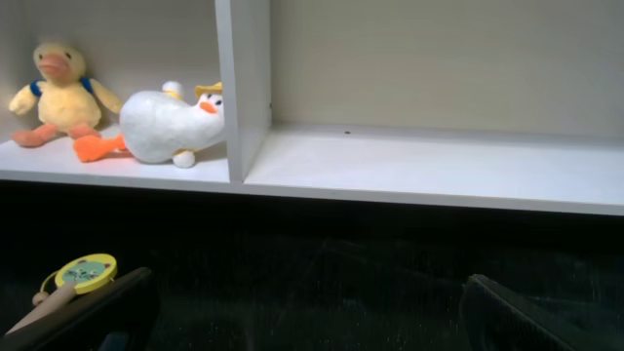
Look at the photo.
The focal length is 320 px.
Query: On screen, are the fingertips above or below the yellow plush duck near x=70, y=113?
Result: below
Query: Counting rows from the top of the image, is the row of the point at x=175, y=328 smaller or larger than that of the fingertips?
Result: larger
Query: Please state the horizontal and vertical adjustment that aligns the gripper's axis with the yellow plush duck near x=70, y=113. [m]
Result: left: 0.291; down: 0.037
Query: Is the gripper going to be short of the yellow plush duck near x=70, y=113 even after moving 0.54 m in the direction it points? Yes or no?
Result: no
